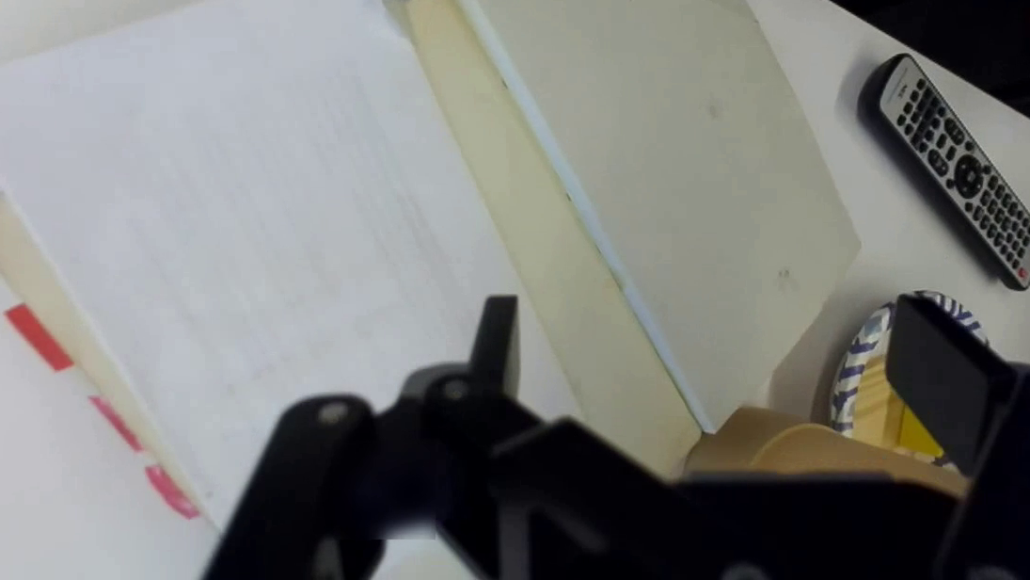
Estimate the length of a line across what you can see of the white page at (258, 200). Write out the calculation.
Physical size ≈ 13.8 cm
Endpoints: (80, 308), (432, 97)
Size in the image = √((432 − 80)² + (308 − 97)²) = 410 px
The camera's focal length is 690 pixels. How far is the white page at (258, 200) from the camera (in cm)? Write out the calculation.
Distance = focal length × physical size ÷ size in the image = 690 × 13.8 ÷ 410 = 23.2 cm
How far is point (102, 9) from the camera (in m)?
0.259
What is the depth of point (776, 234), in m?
0.363
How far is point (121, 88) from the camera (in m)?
0.225
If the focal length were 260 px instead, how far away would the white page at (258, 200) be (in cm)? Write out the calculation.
Distance = focal length × physical size ÷ size in the image = 260 × 13.8 ÷ 410 = 8.8 cm
